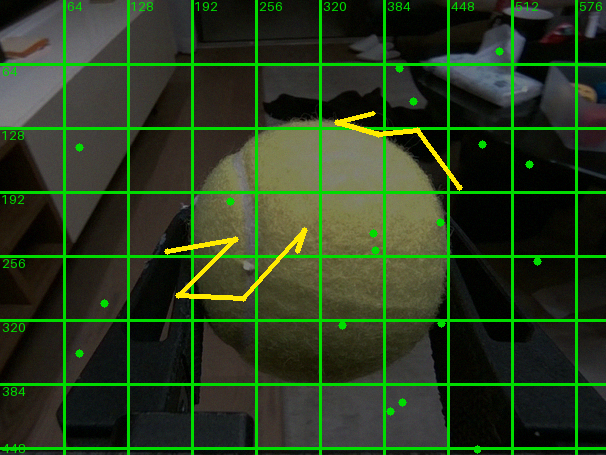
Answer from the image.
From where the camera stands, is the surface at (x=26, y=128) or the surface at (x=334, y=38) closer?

The surface at (x=26, y=128) is closer.

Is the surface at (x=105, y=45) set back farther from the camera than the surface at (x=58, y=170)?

yep

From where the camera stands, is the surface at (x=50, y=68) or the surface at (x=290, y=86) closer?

The closer one is the surface at (x=50, y=68).

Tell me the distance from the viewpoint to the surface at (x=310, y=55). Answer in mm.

Around 2164 mm.

